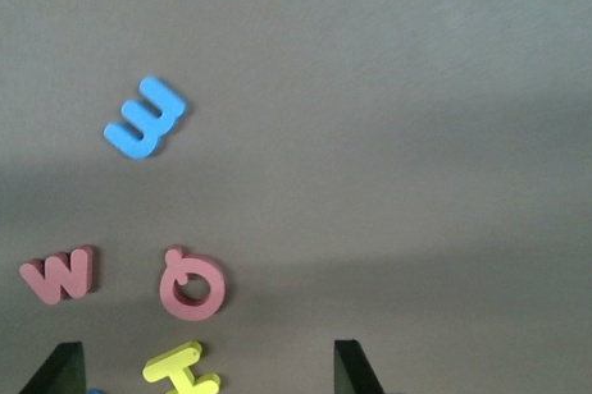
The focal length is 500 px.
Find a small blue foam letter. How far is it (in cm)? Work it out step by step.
Location: (153, 126)
Edges: (120, 151), (169, 89)
Apparent size = √((169 − 120)² + (151 − 89)²) = 79 px
Physical size ≈ 3.8 cm
Distance = focal length × physical size / apparent size = 500 × 3.8 / 79 = 24.1 cm
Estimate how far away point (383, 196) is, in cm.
24.1
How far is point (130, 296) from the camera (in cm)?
25.4
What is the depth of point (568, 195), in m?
0.238
